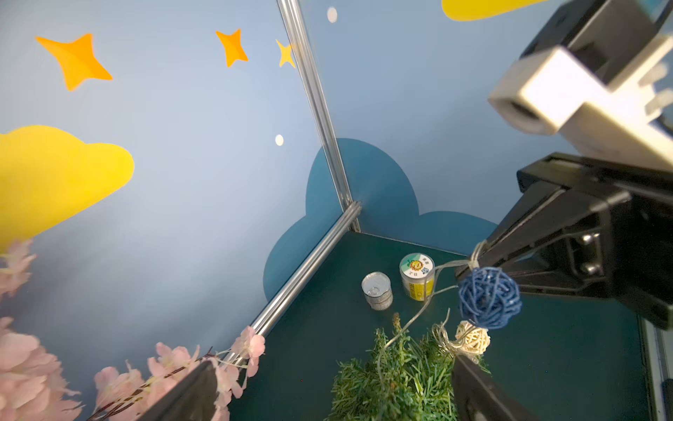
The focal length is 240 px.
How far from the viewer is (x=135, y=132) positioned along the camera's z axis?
1.226 ft

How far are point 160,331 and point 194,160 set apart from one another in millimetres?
314

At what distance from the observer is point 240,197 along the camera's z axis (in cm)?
53.5

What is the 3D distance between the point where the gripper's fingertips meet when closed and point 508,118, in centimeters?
14.9

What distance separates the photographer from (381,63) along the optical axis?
0.516 meters

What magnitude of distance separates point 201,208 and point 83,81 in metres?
0.229

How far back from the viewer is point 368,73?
21.33 inches

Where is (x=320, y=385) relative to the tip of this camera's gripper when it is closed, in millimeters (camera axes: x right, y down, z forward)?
(-27, 281, 431)

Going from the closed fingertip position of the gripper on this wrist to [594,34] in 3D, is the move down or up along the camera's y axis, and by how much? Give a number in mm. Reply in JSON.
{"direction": "up", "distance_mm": 126}

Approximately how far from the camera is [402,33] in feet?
1.519

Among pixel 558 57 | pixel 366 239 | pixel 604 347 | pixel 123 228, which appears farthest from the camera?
pixel 366 239

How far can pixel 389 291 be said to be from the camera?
23.60 inches

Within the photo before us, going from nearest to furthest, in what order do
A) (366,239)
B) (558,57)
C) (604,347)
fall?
(558,57) → (604,347) → (366,239)

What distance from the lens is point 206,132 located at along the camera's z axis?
45.4 cm

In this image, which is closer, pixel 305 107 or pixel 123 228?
pixel 123 228

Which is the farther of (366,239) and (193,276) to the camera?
(366,239)

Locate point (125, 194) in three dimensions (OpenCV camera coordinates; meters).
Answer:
(-0.332, -0.047, 0.379)

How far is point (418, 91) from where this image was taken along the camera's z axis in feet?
1.674

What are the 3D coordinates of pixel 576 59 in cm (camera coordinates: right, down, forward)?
(10.6, -6.8, 10.2)

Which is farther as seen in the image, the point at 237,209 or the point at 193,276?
the point at 237,209

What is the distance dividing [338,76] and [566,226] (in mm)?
583

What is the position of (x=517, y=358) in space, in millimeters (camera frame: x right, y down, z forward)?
(367, 245, 465)

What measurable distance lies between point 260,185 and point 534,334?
669mm

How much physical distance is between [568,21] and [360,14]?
49.4 centimetres

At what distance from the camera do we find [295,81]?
0.587 metres

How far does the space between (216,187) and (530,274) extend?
0.510 metres

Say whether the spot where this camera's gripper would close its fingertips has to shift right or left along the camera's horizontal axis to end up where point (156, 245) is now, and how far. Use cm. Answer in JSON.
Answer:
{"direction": "left", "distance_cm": 31.7}
